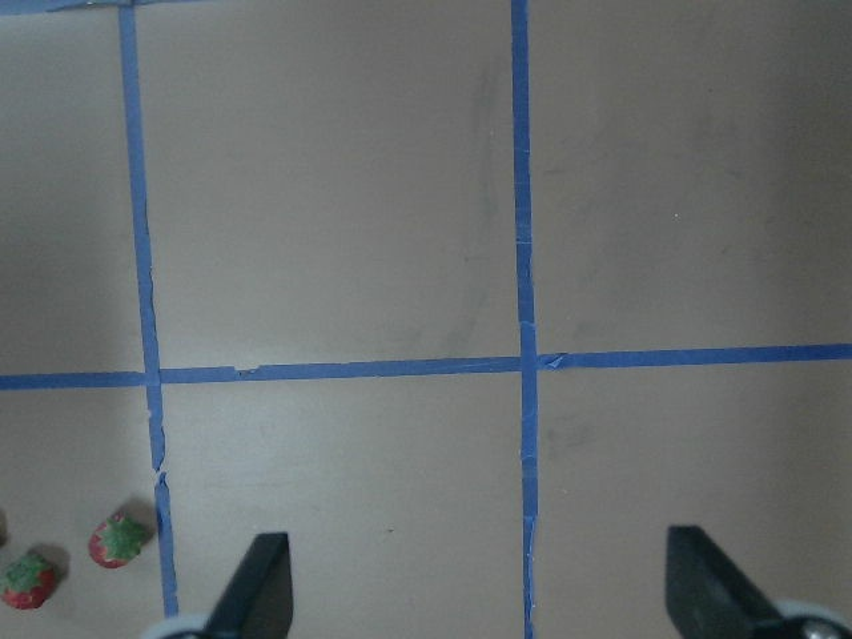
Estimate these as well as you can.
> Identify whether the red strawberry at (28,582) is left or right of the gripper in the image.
left
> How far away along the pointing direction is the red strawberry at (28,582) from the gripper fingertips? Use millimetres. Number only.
218
